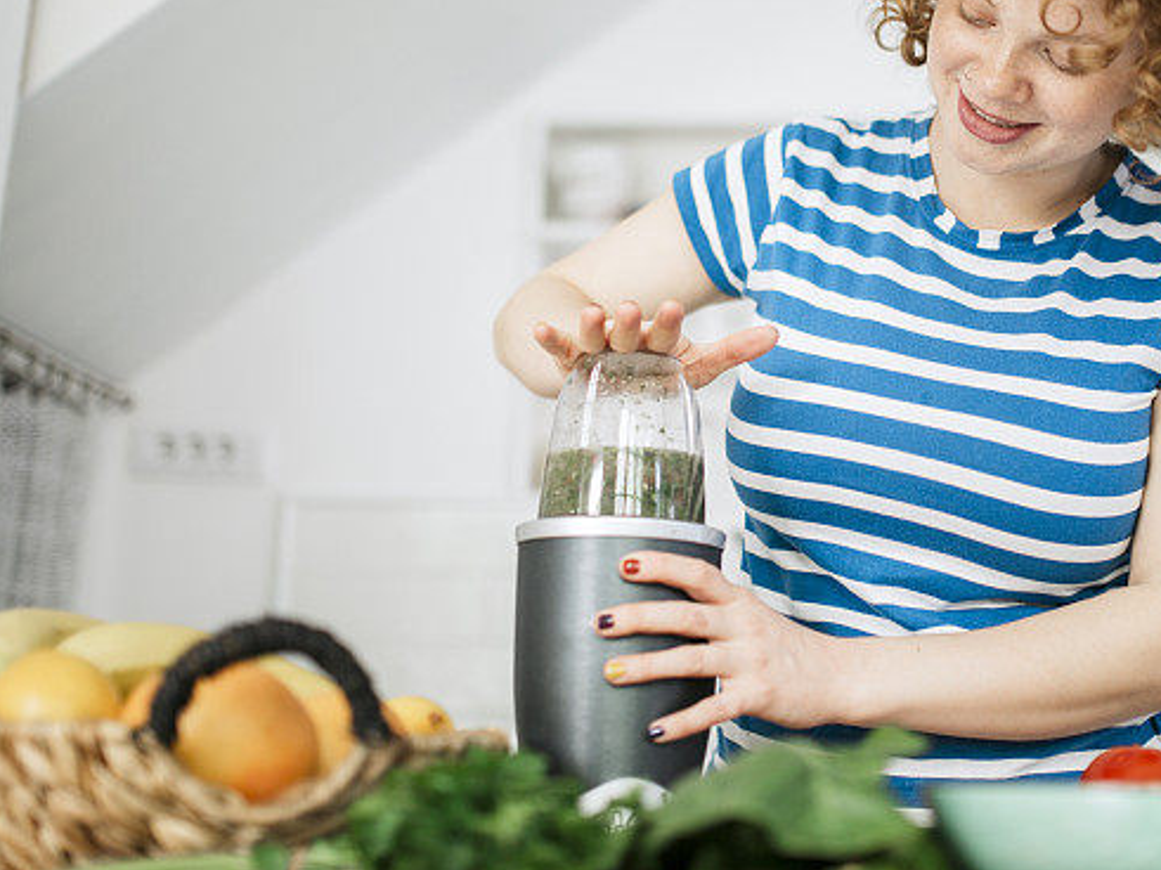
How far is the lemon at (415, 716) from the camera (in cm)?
75.5
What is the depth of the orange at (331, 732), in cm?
66.5
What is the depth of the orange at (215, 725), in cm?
61.3
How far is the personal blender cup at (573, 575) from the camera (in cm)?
67.9
